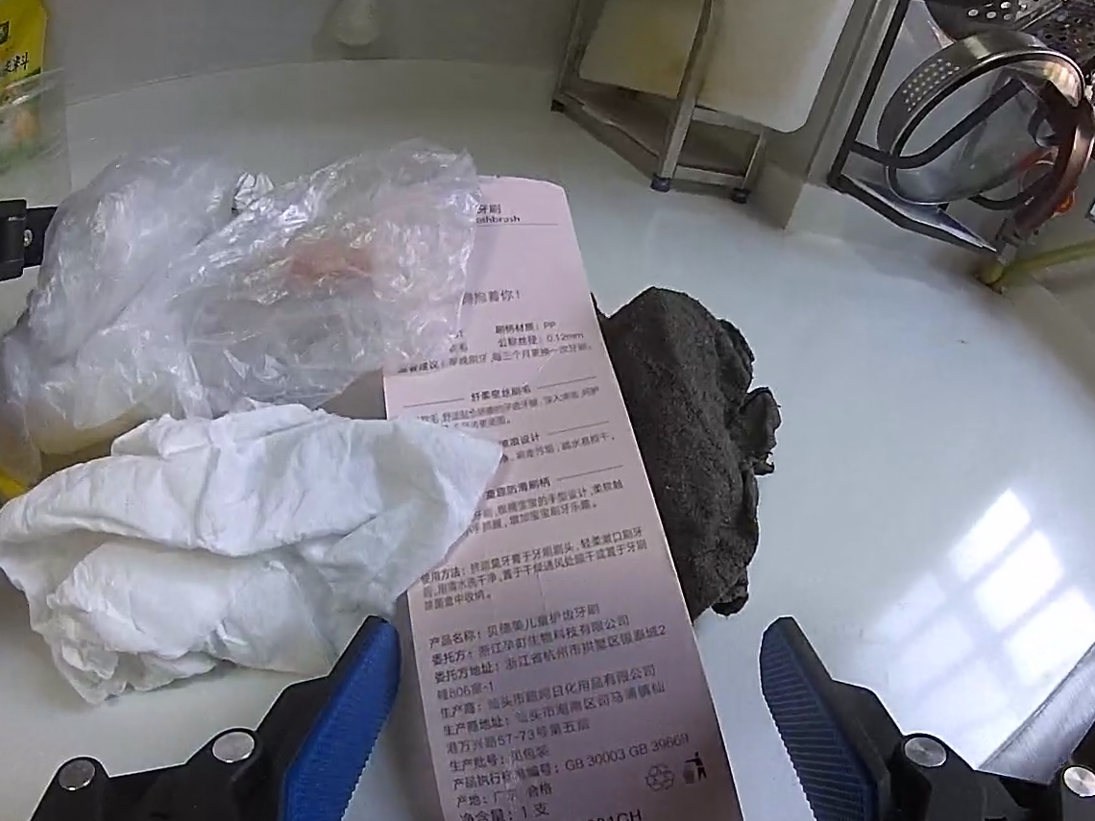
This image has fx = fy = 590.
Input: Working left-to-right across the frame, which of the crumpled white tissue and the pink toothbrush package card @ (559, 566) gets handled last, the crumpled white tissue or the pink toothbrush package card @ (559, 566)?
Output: the pink toothbrush package card
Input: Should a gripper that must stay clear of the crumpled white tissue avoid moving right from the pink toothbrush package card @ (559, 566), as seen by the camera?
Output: no
